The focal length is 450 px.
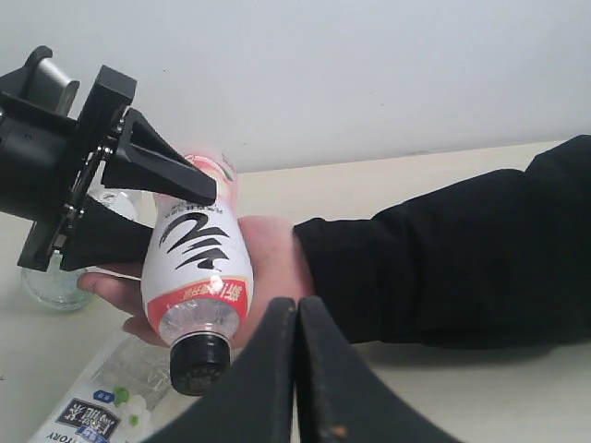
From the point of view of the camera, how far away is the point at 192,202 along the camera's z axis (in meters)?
0.251

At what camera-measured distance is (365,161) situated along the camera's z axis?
0.660 metres

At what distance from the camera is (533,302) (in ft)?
0.927

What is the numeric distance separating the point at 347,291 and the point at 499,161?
0.415 meters

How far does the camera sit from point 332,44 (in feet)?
1.959

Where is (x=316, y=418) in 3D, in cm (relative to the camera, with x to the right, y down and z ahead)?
(0.3, 3.2, 6.9)

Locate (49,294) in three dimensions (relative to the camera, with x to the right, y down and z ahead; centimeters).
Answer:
(-22.8, 8.5, 42.8)

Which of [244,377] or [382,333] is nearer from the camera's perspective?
[244,377]

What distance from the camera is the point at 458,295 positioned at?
284mm

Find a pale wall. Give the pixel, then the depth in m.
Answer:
(323, 75), 0.619 m

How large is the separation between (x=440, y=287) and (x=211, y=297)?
0.150 meters

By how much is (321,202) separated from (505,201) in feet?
0.979

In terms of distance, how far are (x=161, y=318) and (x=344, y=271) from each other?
123 mm

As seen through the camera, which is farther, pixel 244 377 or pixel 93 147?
pixel 93 147

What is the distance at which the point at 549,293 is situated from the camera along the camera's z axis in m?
0.280

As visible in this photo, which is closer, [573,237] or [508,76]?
[573,237]

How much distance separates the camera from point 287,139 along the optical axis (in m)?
0.670

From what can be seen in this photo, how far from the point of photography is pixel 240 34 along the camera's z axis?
0.592m
